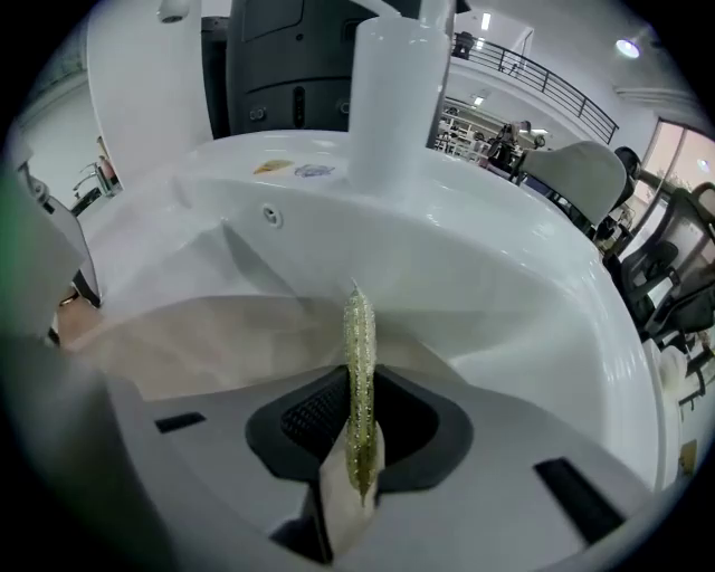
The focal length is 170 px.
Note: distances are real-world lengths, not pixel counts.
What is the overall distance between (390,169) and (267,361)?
8.24 inches

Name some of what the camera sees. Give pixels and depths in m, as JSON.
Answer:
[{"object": "thin yellow-green scrubber", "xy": [359, 380], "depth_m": 0.096}]

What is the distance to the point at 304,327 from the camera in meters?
0.181

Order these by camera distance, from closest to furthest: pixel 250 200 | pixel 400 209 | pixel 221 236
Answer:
pixel 400 209 < pixel 250 200 < pixel 221 236

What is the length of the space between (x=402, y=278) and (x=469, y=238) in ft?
0.176

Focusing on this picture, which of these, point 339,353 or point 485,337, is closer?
point 485,337

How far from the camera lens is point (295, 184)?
4.56 inches

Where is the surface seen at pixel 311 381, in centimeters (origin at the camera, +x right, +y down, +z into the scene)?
(-2.6, 5.1, 8.0)

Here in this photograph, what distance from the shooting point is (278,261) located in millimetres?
182

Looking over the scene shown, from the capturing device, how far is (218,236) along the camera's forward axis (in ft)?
0.570

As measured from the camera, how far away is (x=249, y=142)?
0.181 meters

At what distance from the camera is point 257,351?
0.163 metres

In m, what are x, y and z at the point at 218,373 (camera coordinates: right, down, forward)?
(-0.149, 0.094, 0.133)

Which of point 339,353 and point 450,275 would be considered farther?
point 339,353

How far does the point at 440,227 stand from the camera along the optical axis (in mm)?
91

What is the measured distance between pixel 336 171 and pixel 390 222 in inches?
2.75

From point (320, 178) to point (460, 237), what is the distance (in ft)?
0.360

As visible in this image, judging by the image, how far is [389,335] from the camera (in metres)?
0.154
